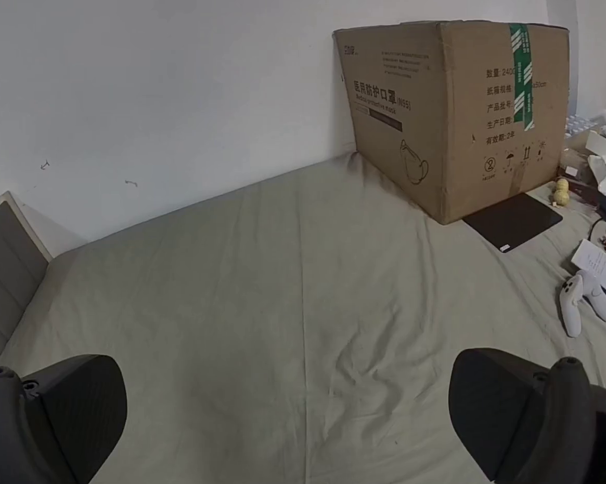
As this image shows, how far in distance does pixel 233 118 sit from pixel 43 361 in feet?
3.39

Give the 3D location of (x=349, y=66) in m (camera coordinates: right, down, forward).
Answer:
(0.174, -0.618, 0.922)

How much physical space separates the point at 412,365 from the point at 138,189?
3.638ft

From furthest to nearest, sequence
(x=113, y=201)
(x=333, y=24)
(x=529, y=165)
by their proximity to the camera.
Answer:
(x=113, y=201) > (x=333, y=24) > (x=529, y=165)

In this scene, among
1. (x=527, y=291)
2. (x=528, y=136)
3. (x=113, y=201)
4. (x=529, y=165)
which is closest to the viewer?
(x=527, y=291)

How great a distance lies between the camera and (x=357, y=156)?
1147 mm

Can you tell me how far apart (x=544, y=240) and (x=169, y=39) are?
1274mm

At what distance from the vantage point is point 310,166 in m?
1.15

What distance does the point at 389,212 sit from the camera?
81.3 cm

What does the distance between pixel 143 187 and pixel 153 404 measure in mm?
858

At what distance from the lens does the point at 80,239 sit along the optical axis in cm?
108.4

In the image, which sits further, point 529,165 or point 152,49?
point 152,49

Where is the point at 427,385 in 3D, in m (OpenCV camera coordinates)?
(0.208, 0.240, 0.431)

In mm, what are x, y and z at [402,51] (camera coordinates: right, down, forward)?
(249, -449, 588)

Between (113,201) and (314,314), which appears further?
(113,201)

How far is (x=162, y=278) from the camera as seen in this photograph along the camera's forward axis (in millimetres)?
785

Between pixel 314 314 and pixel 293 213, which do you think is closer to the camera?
pixel 314 314

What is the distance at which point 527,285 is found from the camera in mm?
512

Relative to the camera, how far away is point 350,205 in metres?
0.88

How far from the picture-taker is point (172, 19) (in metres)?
0.73

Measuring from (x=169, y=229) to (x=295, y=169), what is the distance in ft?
1.78

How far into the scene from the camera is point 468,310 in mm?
516

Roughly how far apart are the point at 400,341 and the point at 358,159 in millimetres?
788
